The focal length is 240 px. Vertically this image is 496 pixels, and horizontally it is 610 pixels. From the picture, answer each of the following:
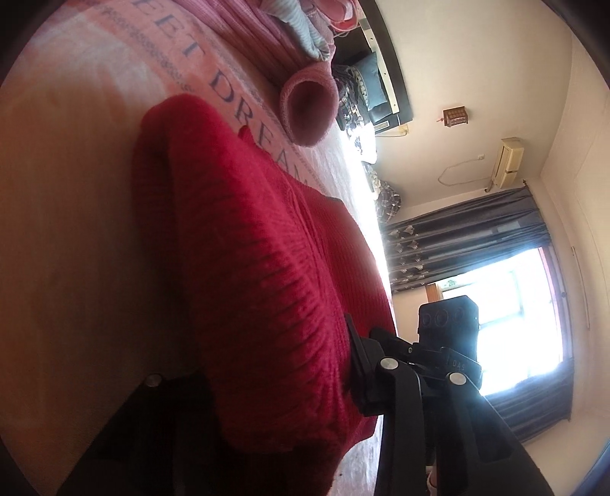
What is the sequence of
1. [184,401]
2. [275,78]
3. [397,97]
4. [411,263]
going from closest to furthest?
1. [184,401]
2. [275,78]
3. [397,97]
4. [411,263]

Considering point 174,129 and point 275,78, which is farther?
point 275,78

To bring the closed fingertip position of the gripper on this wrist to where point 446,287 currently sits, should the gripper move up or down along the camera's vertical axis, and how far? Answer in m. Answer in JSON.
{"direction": "down", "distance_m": 0.303}

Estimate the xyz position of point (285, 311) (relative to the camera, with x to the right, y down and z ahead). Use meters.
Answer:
(-0.005, 0.015, 0.066)

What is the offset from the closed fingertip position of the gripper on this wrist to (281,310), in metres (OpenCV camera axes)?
(-0.006, -0.020, -0.065)

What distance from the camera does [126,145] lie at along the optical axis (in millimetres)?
82

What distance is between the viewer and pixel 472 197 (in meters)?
2.55

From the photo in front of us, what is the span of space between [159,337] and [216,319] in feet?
0.16

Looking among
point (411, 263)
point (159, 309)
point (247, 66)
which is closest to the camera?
point (159, 309)

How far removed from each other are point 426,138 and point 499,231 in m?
1.57

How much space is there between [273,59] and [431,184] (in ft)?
9.31

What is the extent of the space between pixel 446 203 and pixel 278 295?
3.39m

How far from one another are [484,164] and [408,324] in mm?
2217

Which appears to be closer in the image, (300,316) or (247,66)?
(300,316)

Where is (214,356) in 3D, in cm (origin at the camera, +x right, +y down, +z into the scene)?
(-2.7, 2.9, 6.2)

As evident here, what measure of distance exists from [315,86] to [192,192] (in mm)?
280

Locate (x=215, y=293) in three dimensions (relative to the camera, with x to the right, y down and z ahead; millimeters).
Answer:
(-25, 10, 63)

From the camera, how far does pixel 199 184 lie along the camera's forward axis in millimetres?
68

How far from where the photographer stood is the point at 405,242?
9.220 feet

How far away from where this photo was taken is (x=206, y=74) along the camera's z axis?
0.15 m

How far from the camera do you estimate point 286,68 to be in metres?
0.27

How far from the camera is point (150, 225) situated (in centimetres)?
9.1

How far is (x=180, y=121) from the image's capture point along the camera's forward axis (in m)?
0.08

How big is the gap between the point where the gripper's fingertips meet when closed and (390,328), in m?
0.11

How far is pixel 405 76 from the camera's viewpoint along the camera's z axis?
1.25 meters

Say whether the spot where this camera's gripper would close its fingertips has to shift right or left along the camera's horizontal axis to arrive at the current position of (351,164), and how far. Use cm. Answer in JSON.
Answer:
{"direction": "right", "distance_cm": 20.4}
